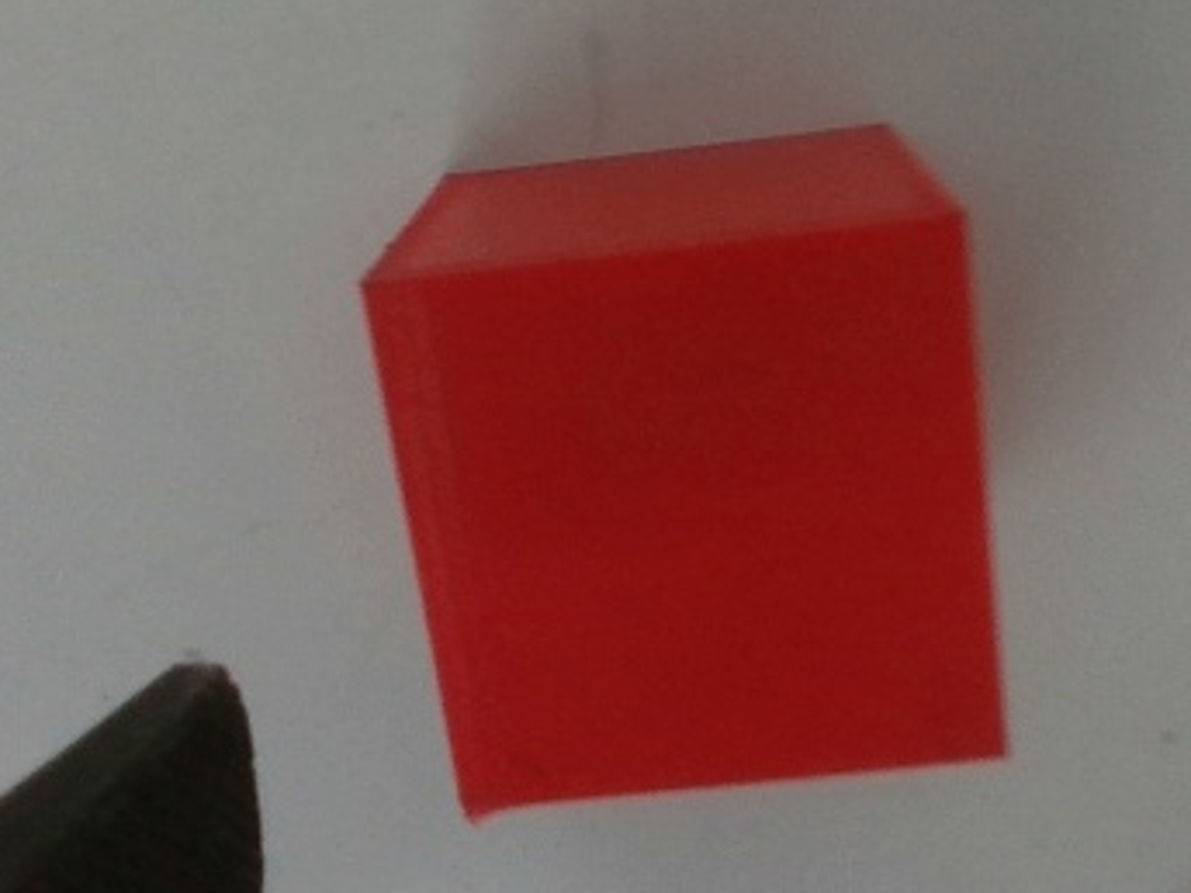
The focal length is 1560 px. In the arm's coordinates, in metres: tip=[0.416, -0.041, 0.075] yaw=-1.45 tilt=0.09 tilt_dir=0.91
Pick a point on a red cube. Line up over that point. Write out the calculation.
Red cube: at (694, 503)
Going straight down, the gripper lands at: (733, 653)
Offset right in the image ~ -0.004 m
Offset up in the image ~ 0.015 m
Image right, in the arm's axes = (cos(yaw), sin(yaw)) = (cos(-1.45), sin(-1.45)) = (0.121, -0.993)
Image up, in the arm's axes = (-sin(yaw), cos(yaw)) = (0.993, 0.121)
Move = offset right * image right + offset up * image up = -0.004 * (0.121, -0.993) + 0.015 * (0.993, 0.121) = (0.014, 0.006) m
Goal = tip + move = (0.416, -0.041) + (0.014, 0.006) = (0.430, -0.035) m
Distance to move = sqrt(0.014**2 + 0.006**2) = 0.015 m
Lined up before moving (within 0.02 m)? 0.015 < 0.02, so yes
